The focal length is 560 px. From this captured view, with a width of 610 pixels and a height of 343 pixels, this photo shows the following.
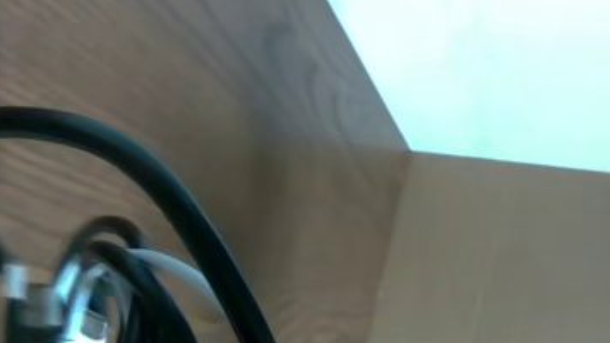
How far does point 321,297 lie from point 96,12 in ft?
1.600

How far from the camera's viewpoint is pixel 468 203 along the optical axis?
945 millimetres

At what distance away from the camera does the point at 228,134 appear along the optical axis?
45.4 centimetres

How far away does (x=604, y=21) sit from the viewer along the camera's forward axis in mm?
551

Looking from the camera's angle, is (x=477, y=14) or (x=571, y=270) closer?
(x=477, y=14)

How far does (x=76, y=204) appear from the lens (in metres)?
0.313

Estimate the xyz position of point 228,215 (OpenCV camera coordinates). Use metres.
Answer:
(-0.065, 0.038, 0.470)

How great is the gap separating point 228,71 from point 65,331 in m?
0.316

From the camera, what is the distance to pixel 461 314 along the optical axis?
2.932 ft

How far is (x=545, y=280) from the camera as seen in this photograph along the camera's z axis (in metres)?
0.865

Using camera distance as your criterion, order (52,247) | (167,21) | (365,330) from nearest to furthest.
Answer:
(52,247)
(167,21)
(365,330)

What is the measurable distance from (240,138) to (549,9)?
319 mm

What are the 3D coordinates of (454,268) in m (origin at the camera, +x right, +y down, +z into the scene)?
(0.247, 0.161, 0.919)

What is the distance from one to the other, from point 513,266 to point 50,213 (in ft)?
2.515

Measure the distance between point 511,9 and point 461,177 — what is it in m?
0.446

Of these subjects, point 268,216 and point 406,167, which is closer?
point 268,216

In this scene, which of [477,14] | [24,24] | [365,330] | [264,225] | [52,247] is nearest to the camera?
[24,24]

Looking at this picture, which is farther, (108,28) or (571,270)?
(571,270)

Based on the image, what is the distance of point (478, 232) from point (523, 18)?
17.45 inches

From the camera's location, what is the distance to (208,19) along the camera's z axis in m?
0.409

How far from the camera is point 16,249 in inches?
10.99

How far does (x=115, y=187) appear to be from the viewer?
1.118ft

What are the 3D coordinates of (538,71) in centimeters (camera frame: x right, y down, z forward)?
(26.7, -11.3, 65.8)
